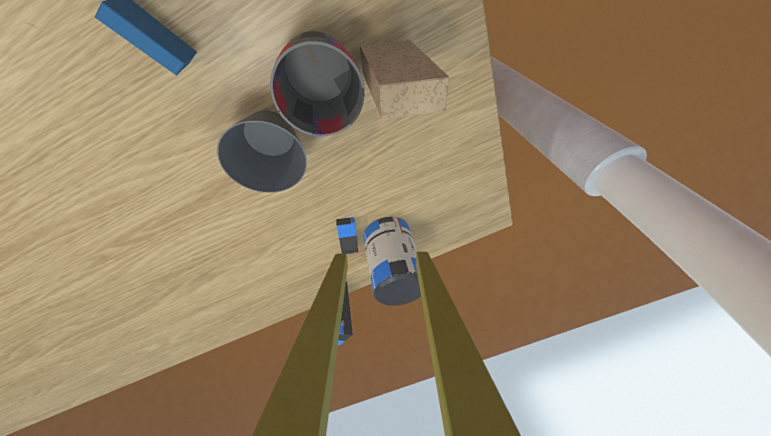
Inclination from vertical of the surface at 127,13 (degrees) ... 0
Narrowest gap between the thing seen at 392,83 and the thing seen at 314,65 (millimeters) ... 6
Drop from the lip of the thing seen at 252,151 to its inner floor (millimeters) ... 49
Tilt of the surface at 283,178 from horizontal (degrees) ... 76
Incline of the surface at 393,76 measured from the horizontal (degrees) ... 90
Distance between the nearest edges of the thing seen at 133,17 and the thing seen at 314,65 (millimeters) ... 65
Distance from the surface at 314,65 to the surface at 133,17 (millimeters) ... 128
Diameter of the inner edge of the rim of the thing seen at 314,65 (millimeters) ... 68
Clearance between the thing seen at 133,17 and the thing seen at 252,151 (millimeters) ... 50
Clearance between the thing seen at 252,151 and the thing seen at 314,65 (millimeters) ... 11
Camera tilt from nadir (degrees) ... 45
